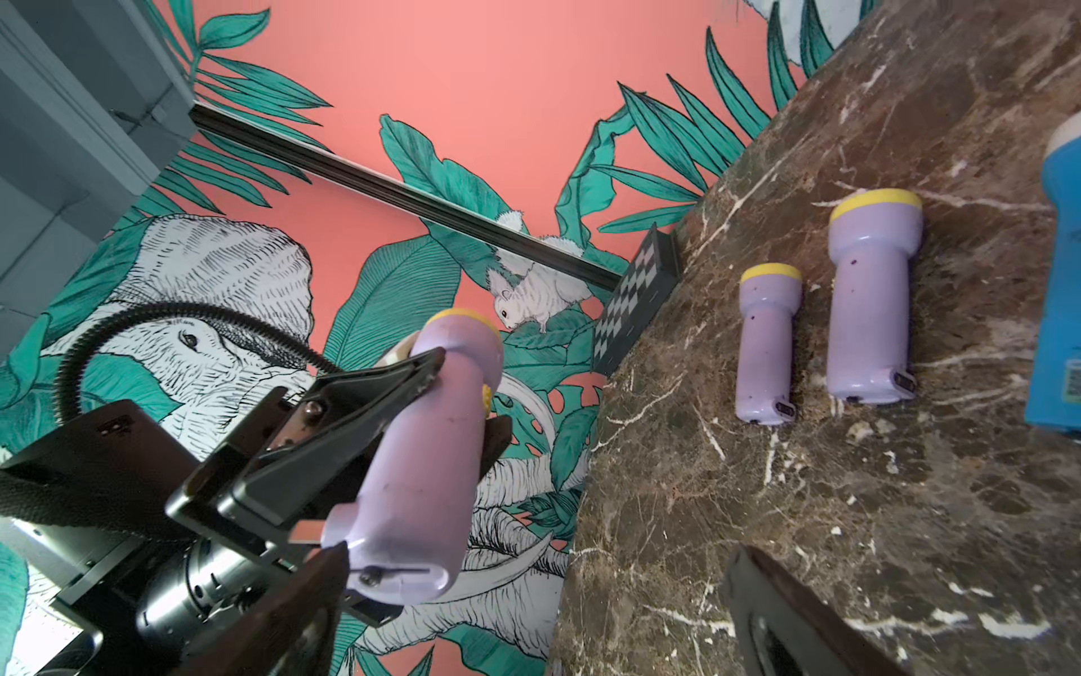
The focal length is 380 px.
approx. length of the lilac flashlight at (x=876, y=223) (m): 0.12
